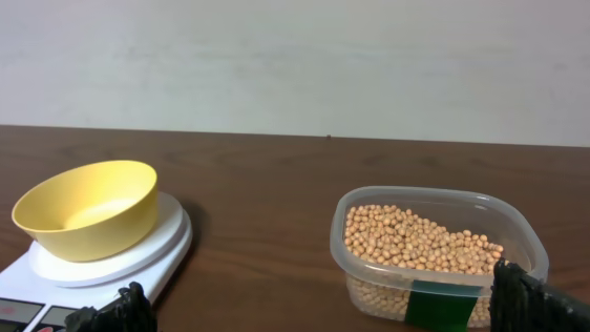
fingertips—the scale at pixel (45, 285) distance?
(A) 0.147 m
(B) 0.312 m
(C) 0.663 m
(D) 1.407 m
(B)

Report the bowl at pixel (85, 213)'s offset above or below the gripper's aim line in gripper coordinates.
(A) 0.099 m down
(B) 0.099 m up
(A)

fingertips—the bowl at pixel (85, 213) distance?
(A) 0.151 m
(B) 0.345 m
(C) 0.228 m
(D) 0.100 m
(B)

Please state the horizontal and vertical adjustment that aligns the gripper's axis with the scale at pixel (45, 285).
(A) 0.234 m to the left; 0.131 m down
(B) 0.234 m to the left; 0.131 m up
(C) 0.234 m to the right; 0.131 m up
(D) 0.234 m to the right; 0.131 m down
(A)

